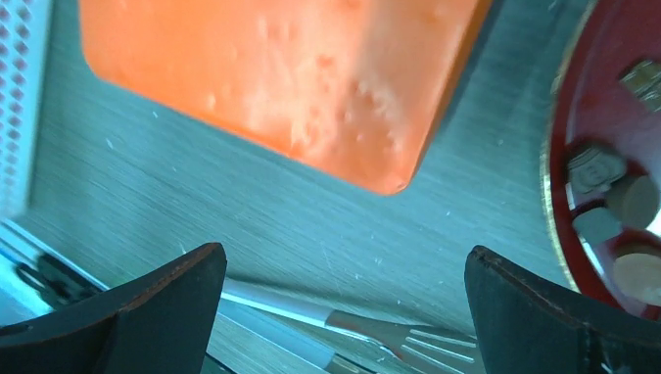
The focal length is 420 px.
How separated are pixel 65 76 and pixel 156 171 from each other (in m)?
0.119

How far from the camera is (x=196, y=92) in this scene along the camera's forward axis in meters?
0.225

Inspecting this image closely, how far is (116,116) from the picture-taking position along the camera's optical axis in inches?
14.54

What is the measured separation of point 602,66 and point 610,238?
0.281 ft

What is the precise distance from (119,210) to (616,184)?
1.311 feet

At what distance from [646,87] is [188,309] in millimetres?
213

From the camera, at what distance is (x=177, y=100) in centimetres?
23.1

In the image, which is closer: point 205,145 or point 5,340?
point 5,340

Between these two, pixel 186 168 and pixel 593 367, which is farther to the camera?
pixel 186 168

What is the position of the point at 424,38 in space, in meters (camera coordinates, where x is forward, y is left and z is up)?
(0.171, -0.038, 0.060)

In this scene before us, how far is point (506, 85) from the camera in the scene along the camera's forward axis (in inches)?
8.69

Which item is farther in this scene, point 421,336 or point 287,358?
point 287,358

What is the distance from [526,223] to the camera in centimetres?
23.7

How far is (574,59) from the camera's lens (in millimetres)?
186

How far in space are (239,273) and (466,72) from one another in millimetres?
242

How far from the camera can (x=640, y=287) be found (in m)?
0.201

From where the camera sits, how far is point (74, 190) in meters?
0.432

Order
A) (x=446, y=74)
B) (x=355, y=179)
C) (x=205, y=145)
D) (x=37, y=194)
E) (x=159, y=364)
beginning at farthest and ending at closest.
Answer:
(x=37, y=194) > (x=205, y=145) > (x=355, y=179) > (x=446, y=74) > (x=159, y=364)

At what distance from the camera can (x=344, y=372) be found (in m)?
0.319

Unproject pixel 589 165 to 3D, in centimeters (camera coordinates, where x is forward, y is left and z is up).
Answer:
(19.9, -12.5, 1.0)

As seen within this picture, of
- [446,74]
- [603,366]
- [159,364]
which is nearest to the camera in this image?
[603,366]

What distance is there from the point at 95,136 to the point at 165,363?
0.344 metres

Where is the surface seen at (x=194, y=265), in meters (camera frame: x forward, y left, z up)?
(0.123, 0.039, -0.023)
